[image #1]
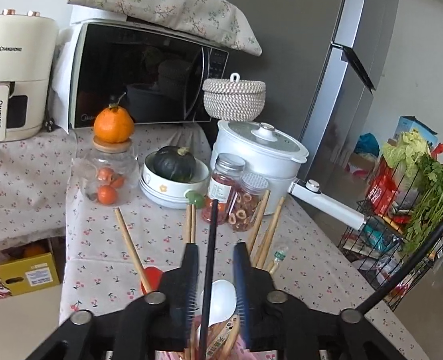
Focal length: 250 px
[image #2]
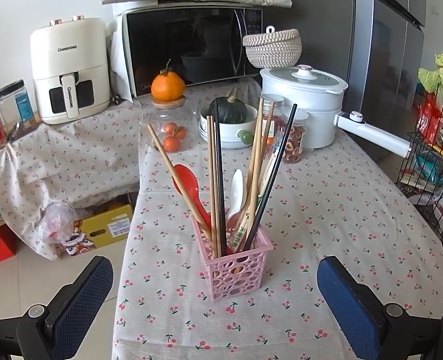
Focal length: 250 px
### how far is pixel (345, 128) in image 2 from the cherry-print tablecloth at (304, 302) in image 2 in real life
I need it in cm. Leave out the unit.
45.0

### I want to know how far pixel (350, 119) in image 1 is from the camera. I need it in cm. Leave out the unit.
100.5

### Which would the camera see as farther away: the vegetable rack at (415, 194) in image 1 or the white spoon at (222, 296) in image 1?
vegetable rack

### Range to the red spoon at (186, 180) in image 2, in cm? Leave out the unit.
29.0

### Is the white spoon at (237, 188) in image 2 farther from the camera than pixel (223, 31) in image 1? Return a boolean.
False

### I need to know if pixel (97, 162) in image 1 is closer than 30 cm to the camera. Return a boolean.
False

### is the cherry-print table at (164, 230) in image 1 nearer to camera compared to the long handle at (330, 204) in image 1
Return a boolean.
True

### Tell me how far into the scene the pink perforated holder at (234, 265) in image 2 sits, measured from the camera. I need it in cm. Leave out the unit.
26.0

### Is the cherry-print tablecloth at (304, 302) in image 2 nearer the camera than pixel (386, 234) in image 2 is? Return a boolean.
True

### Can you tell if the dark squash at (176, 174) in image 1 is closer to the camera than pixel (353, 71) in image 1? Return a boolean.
True

